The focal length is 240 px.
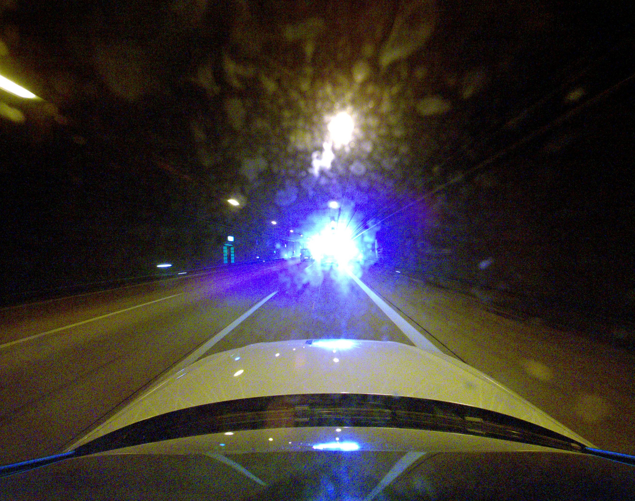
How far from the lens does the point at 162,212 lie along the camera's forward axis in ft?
51.0

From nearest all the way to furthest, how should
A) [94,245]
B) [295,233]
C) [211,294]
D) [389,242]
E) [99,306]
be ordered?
[99,306] → [211,294] → [94,245] → [389,242] → [295,233]

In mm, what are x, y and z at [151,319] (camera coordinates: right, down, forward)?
(-3995, 1633, 5554)

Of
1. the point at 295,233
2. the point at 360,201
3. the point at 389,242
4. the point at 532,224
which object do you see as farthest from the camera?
the point at 295,233

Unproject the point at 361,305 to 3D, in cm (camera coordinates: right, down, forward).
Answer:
(111, 156, 663)

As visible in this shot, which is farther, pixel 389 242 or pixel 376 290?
pixel 389 242

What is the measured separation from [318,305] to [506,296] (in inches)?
210

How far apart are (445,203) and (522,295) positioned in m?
5.05

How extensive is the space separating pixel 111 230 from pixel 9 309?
20.1ft

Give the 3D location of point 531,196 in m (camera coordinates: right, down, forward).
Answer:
(5.31, -1.32, 6.01)

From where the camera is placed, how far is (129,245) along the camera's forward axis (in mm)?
12998

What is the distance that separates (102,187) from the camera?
35.8 feet

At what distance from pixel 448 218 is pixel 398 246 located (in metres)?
7.65

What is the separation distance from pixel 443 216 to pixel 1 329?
13.7 m

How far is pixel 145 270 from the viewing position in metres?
14.1

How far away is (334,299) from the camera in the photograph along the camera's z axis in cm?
748

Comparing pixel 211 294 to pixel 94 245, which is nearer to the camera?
pixel 211 294

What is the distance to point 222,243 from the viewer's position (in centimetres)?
2428

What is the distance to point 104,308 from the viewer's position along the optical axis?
669 centimetres

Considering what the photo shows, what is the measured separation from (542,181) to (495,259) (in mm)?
2612

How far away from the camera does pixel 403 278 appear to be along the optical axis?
13.1 m

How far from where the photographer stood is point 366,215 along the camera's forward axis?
25.3 meters

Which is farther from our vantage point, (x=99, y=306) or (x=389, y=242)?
(x=389, y=242)
